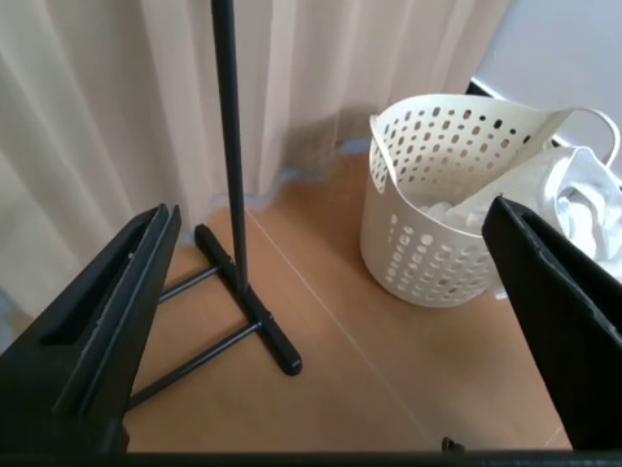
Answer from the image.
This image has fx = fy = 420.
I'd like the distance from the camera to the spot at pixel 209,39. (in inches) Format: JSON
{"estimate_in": 28.8}
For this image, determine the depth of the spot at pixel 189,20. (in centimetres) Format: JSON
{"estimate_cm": 69.4}
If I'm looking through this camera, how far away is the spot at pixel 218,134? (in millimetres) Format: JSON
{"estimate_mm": 903}
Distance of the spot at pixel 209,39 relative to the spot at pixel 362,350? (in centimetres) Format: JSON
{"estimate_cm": 66.5}
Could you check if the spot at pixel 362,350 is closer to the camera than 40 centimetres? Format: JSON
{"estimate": false}
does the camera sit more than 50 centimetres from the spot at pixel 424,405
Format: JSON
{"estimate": true}
